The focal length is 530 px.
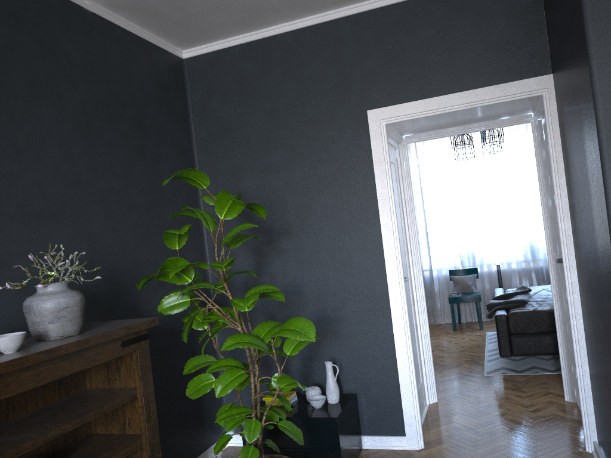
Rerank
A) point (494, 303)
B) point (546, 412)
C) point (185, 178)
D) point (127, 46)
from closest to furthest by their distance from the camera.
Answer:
point (185, 178), point (127, 46), point (546, 412), point (494, 303)

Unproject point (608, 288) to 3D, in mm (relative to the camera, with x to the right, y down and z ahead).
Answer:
(1308, 220, 2286)

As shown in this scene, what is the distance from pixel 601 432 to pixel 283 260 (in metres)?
2.20

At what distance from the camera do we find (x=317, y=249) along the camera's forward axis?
3721 mm

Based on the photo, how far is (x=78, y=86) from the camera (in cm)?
294

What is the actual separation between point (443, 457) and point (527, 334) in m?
2.08

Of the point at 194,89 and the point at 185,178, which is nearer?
the point at 185,178

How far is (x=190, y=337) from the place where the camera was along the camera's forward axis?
3688 millimetres

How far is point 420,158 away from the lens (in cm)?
794

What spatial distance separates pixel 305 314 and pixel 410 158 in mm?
4815

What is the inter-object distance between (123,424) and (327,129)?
2.24 m

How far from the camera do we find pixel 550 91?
124 inches

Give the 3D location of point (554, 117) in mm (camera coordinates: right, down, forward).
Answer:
(1487, -715, 3159)

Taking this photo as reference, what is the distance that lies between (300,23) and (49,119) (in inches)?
72.6

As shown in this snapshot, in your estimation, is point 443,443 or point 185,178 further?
point 443,443

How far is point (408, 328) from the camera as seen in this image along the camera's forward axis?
11.5 ft

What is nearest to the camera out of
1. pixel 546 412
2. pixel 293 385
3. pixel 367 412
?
pixel 293 385

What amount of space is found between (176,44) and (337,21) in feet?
3.90

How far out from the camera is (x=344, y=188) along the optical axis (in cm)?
364

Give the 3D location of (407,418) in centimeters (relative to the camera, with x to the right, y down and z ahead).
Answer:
(68, 120, 351)

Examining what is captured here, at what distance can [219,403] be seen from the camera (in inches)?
156

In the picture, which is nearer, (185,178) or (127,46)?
(185,178)

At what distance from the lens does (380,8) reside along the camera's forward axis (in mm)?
3521
